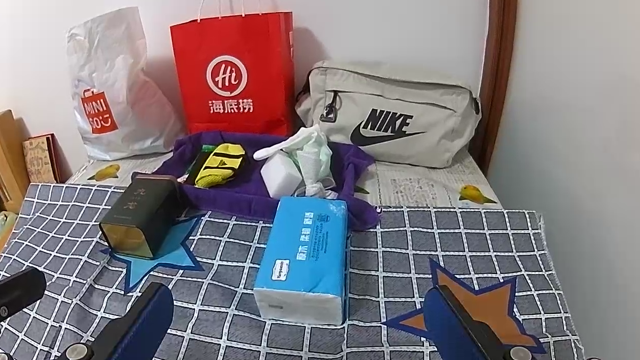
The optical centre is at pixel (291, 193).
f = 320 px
position of the tissue pack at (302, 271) wrt camera, x right, y up, z backward, units mm?
(3, -73, -311)

